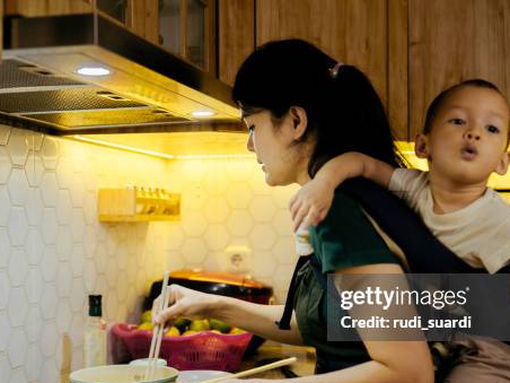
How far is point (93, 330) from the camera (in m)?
1.909
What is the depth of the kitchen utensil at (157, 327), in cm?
151.8
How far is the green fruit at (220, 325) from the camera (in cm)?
215.0
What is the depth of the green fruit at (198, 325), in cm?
212.9
